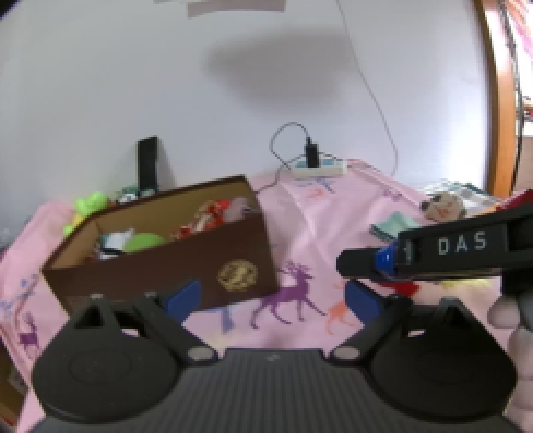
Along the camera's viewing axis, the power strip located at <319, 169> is 70.8 cm out.
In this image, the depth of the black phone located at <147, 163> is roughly 66.2 cm.
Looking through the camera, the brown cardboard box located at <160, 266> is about 24.8 cm away.
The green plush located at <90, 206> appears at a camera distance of 59.5 cm.
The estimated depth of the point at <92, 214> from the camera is 39.4 cm.
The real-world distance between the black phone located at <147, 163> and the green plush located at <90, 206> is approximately 22.7 cm.
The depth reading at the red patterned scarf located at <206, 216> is 33.4 cm.
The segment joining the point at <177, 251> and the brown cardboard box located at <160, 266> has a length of 2.9 cm.
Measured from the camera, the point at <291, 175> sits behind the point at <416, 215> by 32.5 cm.
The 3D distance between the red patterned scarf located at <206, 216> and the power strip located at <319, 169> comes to 46.1 cm.
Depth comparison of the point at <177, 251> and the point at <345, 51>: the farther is the point at <345, 51>.
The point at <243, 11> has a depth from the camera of 56.9 cm.
